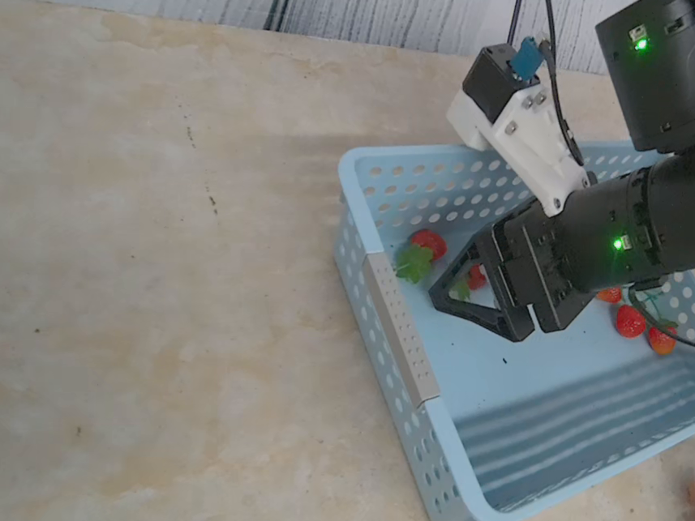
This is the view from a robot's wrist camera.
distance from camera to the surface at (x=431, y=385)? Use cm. 25.6 cm
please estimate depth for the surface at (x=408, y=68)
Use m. 0.498 m
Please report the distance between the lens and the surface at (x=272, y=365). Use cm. 33.1 cm
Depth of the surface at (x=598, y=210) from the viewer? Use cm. 25.9 cm
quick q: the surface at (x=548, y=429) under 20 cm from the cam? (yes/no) No
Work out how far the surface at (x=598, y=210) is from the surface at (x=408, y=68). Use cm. 28.1 cm
